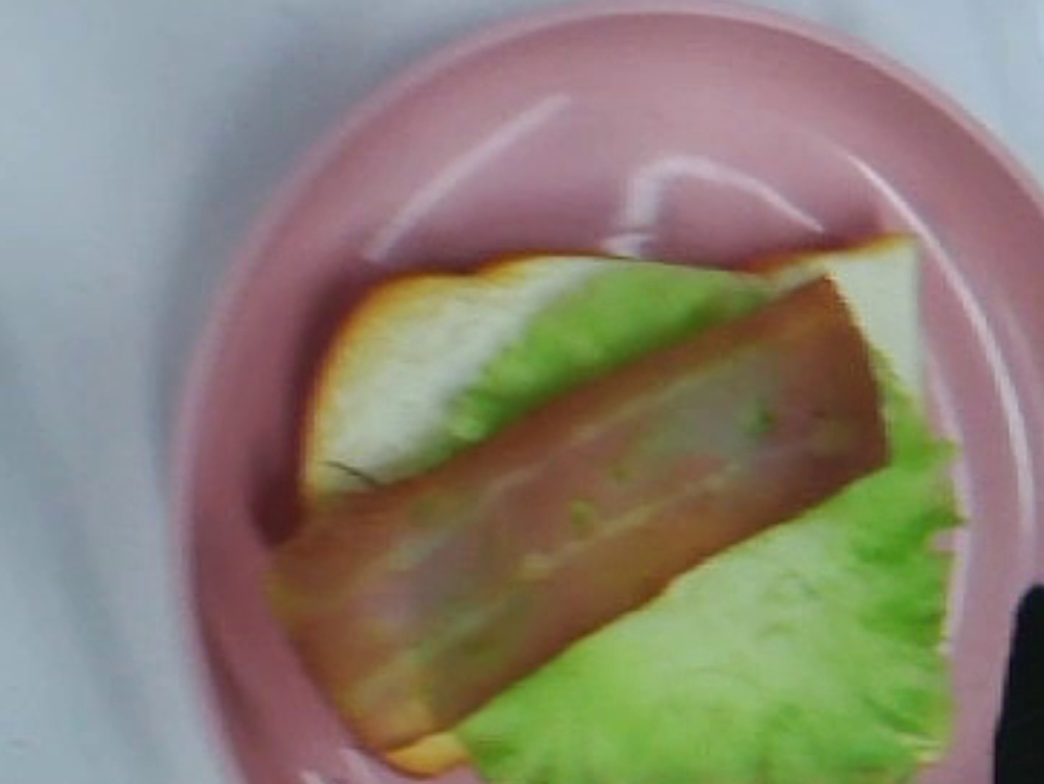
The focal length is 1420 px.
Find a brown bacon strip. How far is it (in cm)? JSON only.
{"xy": [578, 502], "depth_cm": 25.9}
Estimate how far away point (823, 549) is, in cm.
28.8
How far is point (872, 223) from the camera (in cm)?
31.1
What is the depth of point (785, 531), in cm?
28.5
